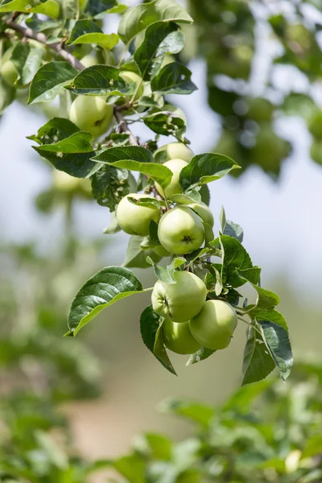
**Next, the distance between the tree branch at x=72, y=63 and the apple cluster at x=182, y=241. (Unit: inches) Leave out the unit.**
12.0

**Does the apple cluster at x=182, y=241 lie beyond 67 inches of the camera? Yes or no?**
no

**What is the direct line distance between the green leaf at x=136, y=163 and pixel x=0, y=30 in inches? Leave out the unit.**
14.8

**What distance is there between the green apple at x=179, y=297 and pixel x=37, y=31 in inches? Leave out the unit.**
18.1

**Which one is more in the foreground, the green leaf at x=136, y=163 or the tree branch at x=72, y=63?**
green leaf

